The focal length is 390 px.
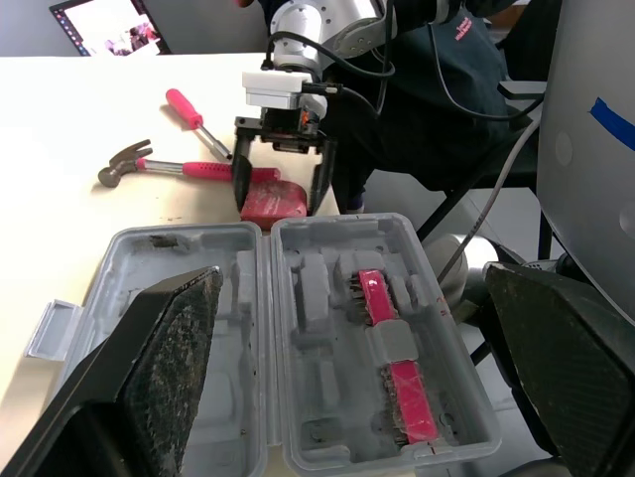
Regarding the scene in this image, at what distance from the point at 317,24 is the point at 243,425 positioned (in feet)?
1.060

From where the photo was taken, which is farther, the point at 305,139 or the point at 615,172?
the point at 305,139

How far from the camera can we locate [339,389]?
0.768 feet

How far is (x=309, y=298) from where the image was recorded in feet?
0.885

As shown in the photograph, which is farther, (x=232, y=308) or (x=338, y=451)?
(x=232, y=308)

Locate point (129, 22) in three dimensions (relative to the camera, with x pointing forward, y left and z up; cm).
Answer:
(101.1, 50.3, 58.5)

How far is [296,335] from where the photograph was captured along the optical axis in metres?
0.255

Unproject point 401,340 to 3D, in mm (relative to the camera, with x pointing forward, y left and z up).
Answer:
(248, -51, -61)

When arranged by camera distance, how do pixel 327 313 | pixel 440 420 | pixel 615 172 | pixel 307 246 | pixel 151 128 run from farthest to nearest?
pixel 151 128 → pixel 307 246 → pixel 327 313 → pixel 440 420 → pixel 615 172

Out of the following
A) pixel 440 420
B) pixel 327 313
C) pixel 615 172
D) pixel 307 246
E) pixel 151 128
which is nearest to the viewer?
pixel 615 172

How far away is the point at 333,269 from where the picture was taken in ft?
0.996

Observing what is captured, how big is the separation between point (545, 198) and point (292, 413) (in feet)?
0.692

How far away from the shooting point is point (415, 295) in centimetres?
27.9

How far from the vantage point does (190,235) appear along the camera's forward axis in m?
0.309

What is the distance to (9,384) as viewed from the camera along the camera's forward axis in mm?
229

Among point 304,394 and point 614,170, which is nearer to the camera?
point 614,170

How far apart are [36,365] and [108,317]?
0.154ft

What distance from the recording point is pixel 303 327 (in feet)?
0.859

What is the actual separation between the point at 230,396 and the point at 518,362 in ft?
0.592

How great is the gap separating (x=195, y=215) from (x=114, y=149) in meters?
0.157

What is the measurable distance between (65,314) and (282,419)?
154mm

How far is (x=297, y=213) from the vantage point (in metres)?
0.341

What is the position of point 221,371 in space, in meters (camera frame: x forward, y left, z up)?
(0.239, 0.060, -0.078)
